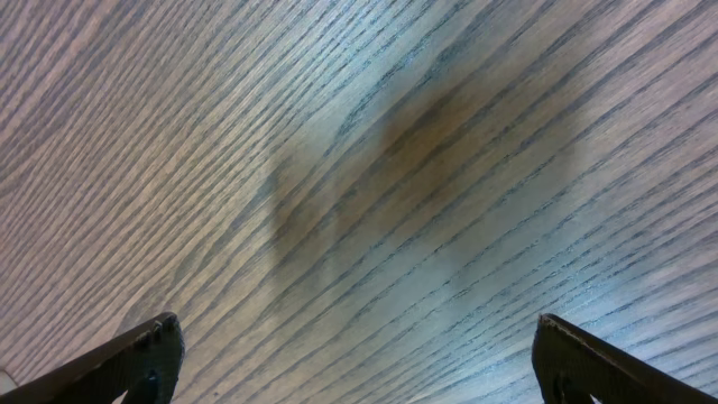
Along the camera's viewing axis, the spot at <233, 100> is 14.4 centimetres out.
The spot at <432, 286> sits 15.1 centimetres from the camera.
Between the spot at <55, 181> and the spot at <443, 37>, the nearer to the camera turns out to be the spot at <443, 37>.
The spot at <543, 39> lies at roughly 11.9 centimetres from the camera.
